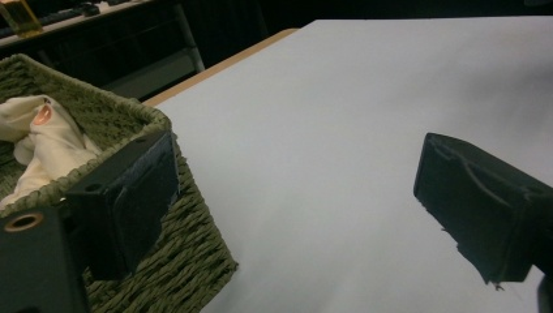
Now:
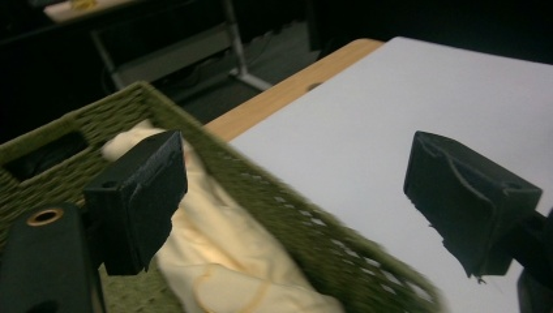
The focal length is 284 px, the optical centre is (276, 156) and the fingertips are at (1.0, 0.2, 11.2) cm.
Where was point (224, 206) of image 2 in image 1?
[80, 149]
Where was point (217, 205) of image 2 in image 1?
[70, 148]
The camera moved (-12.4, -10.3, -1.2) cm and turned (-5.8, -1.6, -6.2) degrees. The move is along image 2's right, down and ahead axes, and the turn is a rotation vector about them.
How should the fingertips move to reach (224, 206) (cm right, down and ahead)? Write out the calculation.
Match in image 1: (80, 149)
Lens distortion: small
With the camera's turn undone = (80, 149) rotated by (5.8, 1.6, 6.2) degrees = (93, 100)
Parallax in x = 93 − 224 = -131 px
Pixels from centre = 93 − 276 = -183 px
Depth = (focal length × move right − pixels from centre × move ahead) ÷ parallax = (284 × (-12.4) − (-183) × (-1.2)) ÷ (-131) = (-3521.6 − 219.6) ÷ (-131) = -3741.2 ÷ (-131) = 28.6 cm
Right of the camera = (x − centre x) × depth ÷ focal length = (224 − 276) × 28.6 ÷ 284 = -5.2 cm
Down from the camera = (y − centre y) × depth ÷ focal length = (206 − 156) × 28.6 ÷ 284 = 5.0 cm
Offset = (right, down, depth) − fingertips = (-5.2, 5.0, 28.6) − (1.0, 0.2, 11.2) = (-6.2, 4.8, 17.4) cm
Between the fingers? no
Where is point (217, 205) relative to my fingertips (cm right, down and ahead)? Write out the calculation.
Match in image 1: (70, 148)
Lens distortion: small
With the camera's turn undone = (70, 148) rotated by (5.8, 1.6, 6.2) degrees = (83, 98)
Parallax in x = 83 − 217 = -134 px
Pixels from centre = 83 − 276 = -193 px
Depth = (focal length × move right − pixels from centre × move ahead) ÷ parallax = (284 × (-12.4) − (-193) × (-1.2)) ÷ (-134) = (-3521.6 − 231.6) ÷ (-134) = -3753.2 ÷ (-134) = 28.0 cm
Right of the camera = (x − centre x) × depth ÷ focal length = (217 − 276) × 28.0 ÷ 284 = -5.8 cm
Down from the camera = (y − centre y) × depth ÷ focal length = (205 − 156) × 28.0 ÷ 284 = 4.8 cm
Offset = (right, down, depth) − fingertips = (-5.8, 4.8, 28.0) − (1.0, 0.2, 11.2) = (-6.8, 4.6, 16.8) cm
Between the fingers? no
